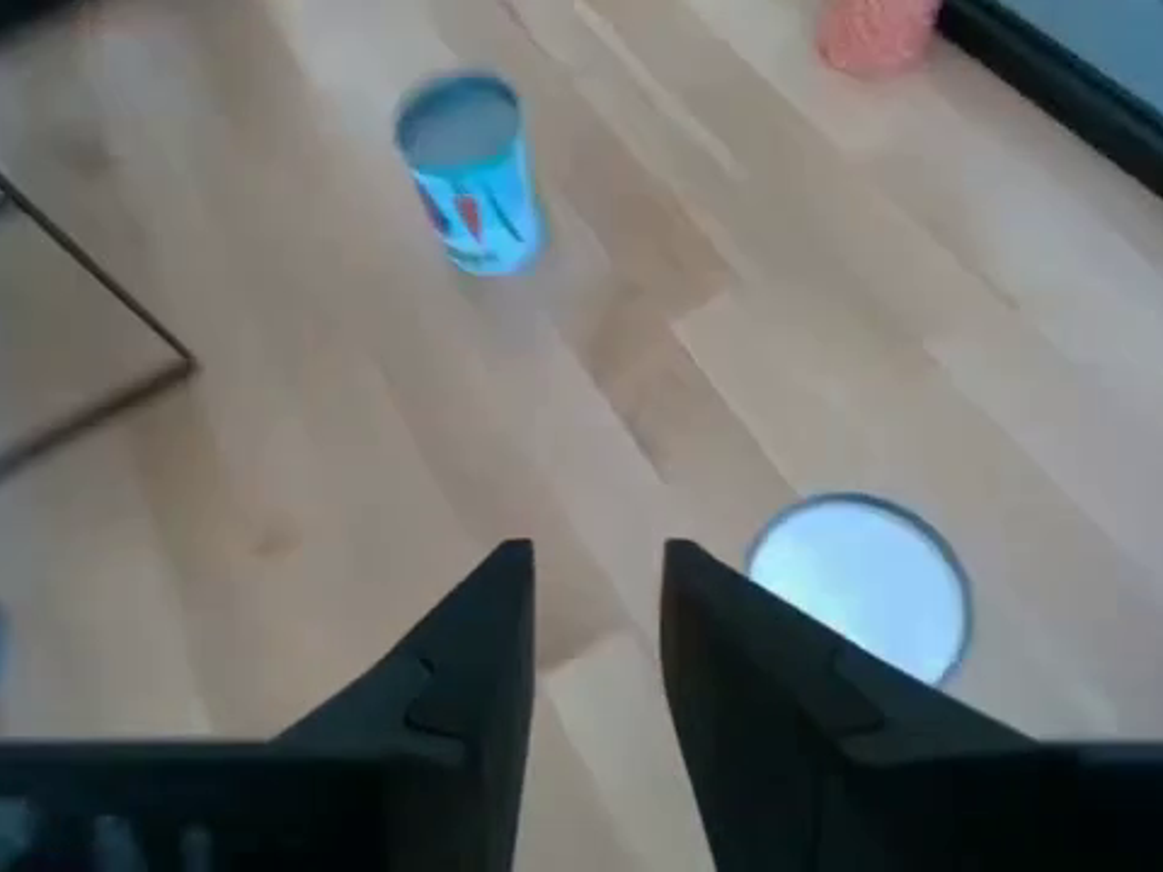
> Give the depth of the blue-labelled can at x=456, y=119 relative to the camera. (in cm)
The camera is separated from the blue-labelled can at x=456, y=119 by 37.2 cm.
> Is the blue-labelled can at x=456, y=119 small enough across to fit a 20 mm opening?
nope
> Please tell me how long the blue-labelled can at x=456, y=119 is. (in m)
End to end, the blue-labelled can at x=456, y=119 spans about 0.098 m.
